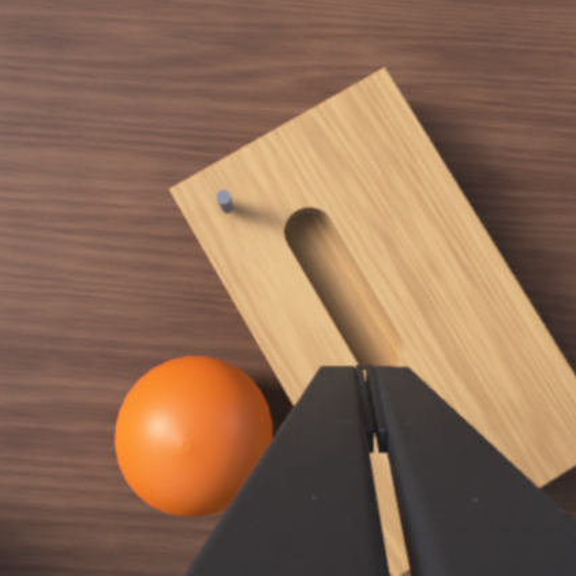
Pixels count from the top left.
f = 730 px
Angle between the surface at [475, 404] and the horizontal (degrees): 0
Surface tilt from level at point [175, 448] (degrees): 8
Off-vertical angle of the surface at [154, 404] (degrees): 52
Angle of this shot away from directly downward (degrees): 4
